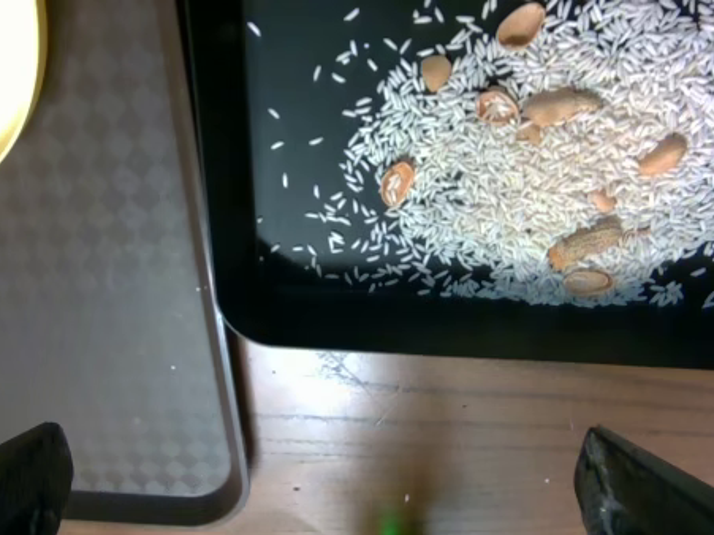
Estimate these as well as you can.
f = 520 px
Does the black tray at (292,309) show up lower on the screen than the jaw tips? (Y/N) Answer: N.
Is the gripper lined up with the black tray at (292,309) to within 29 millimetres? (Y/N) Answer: N.
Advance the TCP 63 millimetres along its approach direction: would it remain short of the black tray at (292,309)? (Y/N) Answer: Y.
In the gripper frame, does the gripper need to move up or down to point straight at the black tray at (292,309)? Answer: Down.
